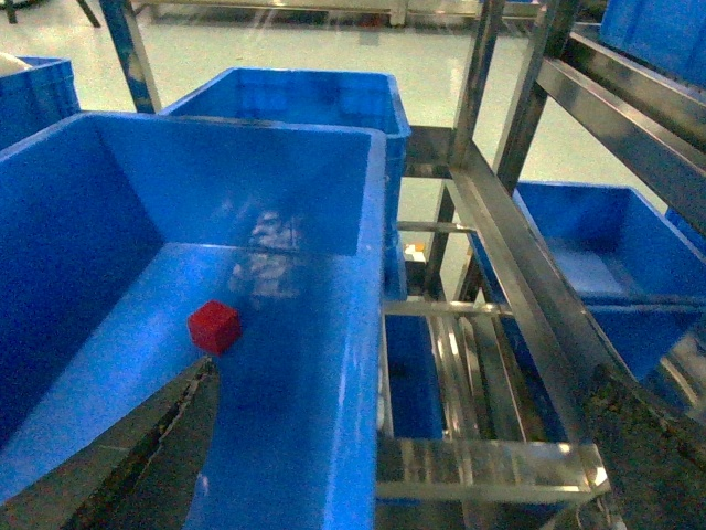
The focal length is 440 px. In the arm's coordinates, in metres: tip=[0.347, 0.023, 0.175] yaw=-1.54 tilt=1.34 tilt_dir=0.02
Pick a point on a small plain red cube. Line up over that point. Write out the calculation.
Small plain red cube: at (214, 325)
Spot straight below the gripper: (380, 513)
Offset right in the picture ≈ -0.148 m
Offset up in the picture ≈ 0.216 m
Picture right, in the arm's axes = (cos(yaw), sin(yaw)) = (cos(-1.54), sin(-1.54)) = (0.031, -1.000)
Picture up, in the arm's axes = (-sin(yaw), cos(yaw)) = (1.000, 0.031)
Move = offset right × picture right + offset up × picture up = -0.148 × (0.031, -1.000) + 0.216 × (1.000, 0.031) = (0.211, 0.155) m
New position = tip + move = (0.347, 0.023) + (0.211, 0.155) = (0.558, 0.178) m
Length of the move = √(0.211² + 0.155²) = 0.262 m
Already lined up (within 0.02 m)? 0.262 ≥ 0.02, so no
